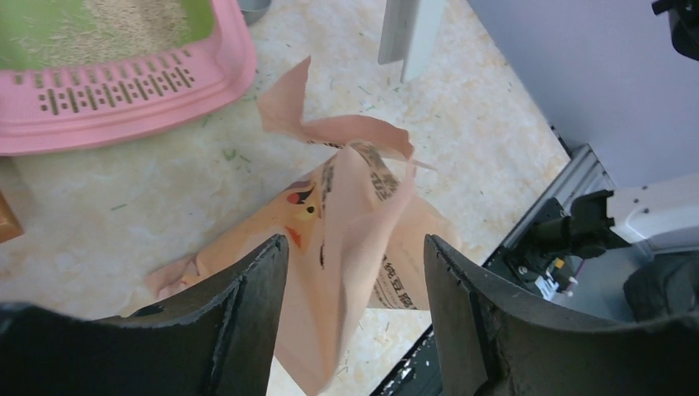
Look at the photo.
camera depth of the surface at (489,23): 76.3 cm
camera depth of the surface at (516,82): 74.1 cm
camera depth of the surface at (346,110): 52.7 cm
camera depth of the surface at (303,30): 53.0 cm
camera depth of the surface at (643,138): 71.6 cm
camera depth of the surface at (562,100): 78.5 cm
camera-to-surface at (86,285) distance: 33.7 cm
